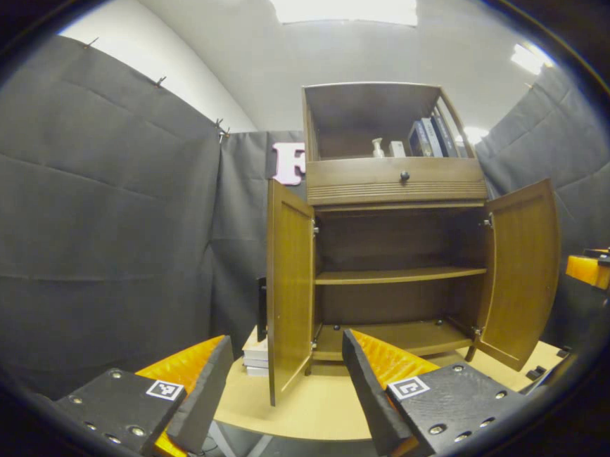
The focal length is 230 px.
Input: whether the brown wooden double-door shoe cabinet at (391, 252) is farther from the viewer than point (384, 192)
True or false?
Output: true
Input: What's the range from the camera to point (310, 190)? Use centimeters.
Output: 67.6 cm
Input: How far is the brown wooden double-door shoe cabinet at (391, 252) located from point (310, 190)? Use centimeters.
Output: 50.4 cm
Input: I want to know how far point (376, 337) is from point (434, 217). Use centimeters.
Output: 63.1 cm
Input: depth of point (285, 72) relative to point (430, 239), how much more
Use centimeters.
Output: 100.4 cm
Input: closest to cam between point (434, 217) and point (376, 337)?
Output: point (376, 337)
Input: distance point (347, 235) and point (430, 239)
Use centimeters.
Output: 39.1 cm
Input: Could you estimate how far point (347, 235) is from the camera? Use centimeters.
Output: 96.0 cm
